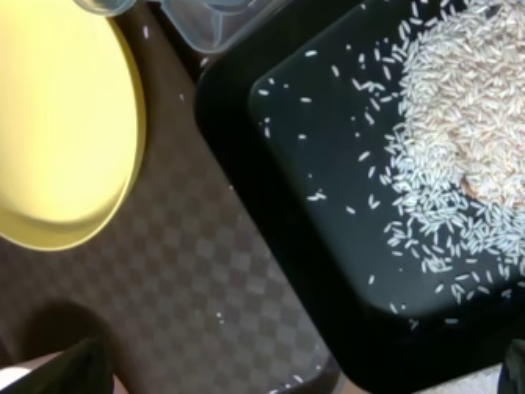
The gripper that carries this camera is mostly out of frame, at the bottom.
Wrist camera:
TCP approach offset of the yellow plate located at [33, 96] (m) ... 0.265
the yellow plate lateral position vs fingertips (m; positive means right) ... -0.181
